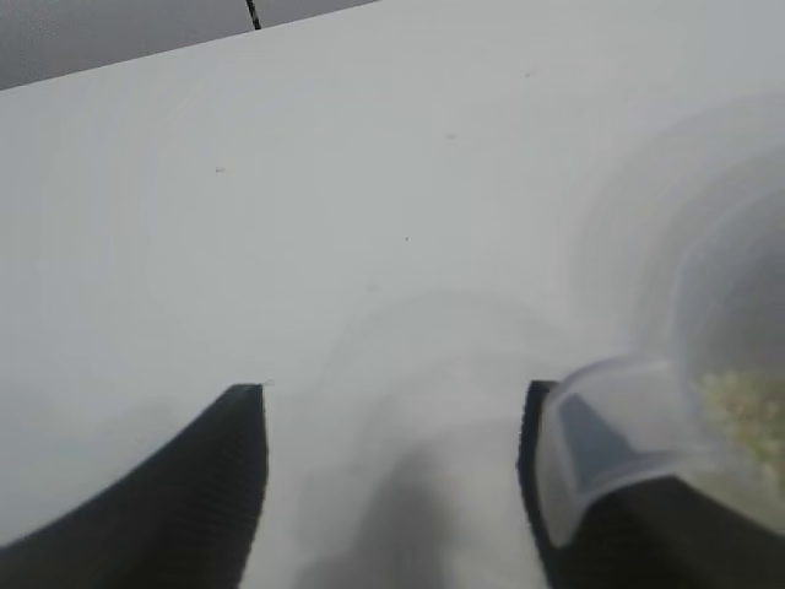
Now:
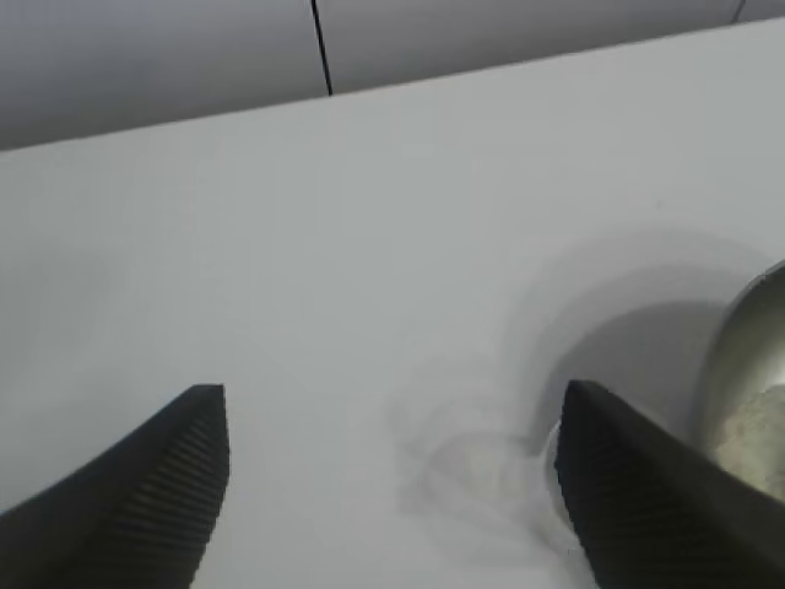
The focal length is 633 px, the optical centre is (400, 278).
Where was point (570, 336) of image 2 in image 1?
[698, 240]
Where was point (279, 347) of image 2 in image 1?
[104, 388]
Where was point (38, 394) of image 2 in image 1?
out of view
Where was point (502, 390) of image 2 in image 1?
[587, 370]
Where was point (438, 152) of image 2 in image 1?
[382, 50]
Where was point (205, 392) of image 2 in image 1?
on the gripper
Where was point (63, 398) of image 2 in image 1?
out of view
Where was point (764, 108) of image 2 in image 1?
out of view
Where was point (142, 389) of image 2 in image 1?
out of view
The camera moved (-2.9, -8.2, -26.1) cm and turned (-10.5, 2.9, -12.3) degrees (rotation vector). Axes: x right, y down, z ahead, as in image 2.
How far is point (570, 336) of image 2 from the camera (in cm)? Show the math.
In image 1: (698, 240)
Lens distortion: small
With the camera's turn undone = (698, 240) rotated by (10.5, -2.9, 12.3) degrees = (679, 186)
Parallax in y = 186 - 336 = -150 px
Pixels from centre = 186 - 278 = -92 px
Depth = (focal length * move down - pixels from centre * move ahead) / parallax = (633 * (-8.2) - (-92) * (-26.1)) / (-150) = (-5190.6 - 2401.2) / (-150) = -7591.8 / (-150) = 50.6 cm
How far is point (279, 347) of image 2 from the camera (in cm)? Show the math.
In image 1: (104, 388)
Lens distortion: small
With the camera's turn undone = (104, 388) rotated by (10.5, -2.9, 12.3) degrees = (61, 203)
Parallax in x = 61 - 279 = -218 px
Pixels from centre = 61 - 400 = -339 px
Depth = (focal length * move right - pixels from centre * move ahead) / parallax = (633 * (-2.9) - (-339) * (-26.1)) / (-218) = (-1835.7 - 8847.9) / (-218) = -10683.6 / (-218) = 49.0 cm
